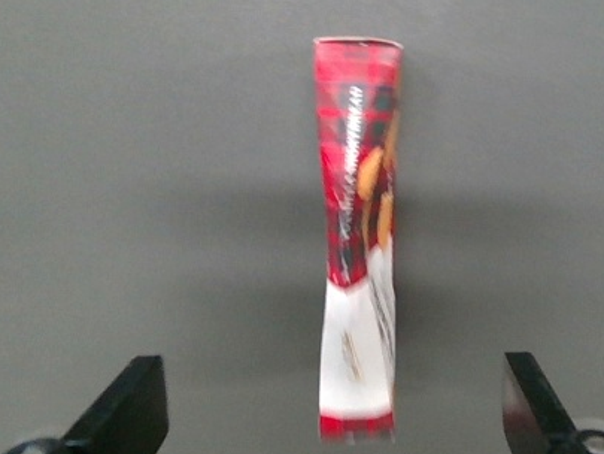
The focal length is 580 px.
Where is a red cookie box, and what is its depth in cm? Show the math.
Pixel: (361, 211)
Edges: (357, 38), (357, 433)
Apparent size = 433 - 38 = 395 px
Actual size ≈ 20.6 cm
Distance = focal length · actual size / apparent size = 580 · 20.6 / 395 = 30.2 cm
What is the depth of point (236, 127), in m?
0.386
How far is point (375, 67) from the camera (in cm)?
28.3
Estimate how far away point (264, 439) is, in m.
0.425
